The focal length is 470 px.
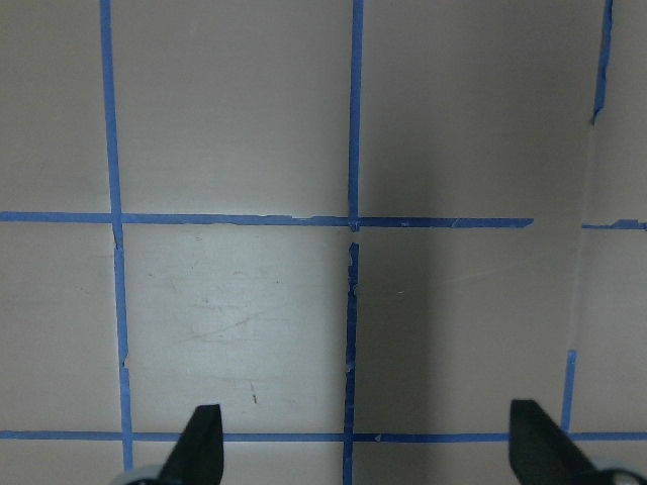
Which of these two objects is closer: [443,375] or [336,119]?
[336,119]

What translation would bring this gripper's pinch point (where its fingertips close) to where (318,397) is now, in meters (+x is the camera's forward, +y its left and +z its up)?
(0.351, 0.020, -0.110)

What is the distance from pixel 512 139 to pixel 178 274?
36.7cm

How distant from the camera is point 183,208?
0.48 metres

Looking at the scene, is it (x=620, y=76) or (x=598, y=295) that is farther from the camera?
(x=598, y=295)

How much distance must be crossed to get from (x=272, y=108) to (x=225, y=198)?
0.10 m

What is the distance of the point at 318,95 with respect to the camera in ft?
1.52

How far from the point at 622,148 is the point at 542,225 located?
0.11 metres

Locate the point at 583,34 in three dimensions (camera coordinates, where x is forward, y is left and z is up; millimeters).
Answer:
(459, -253, 206)

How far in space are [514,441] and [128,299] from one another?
1.429 feet

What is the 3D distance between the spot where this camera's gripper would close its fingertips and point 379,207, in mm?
337

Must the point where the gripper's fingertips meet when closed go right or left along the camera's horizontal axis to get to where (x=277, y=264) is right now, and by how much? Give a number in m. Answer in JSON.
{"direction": "left", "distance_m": 0.063}

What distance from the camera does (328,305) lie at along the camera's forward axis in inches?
19.50

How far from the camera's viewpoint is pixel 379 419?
517mm

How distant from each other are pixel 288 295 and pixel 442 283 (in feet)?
0.53

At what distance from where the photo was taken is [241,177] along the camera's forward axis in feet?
1.55

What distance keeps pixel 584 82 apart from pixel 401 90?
0.602 feet

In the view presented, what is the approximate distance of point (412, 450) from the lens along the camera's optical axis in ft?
1.72

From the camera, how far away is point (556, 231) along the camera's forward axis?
0.49 meters

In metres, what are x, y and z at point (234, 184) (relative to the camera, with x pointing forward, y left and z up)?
(0.473, 0.093, 0.061)

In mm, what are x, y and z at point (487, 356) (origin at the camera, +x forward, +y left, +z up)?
(508, -175, -121)

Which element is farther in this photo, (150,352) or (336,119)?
(150,352)

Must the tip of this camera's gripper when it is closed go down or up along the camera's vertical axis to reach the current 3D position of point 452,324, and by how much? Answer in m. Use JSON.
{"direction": "down", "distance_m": 0.029}

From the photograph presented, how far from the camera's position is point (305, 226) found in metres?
0.48

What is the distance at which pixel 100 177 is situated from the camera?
0.47m
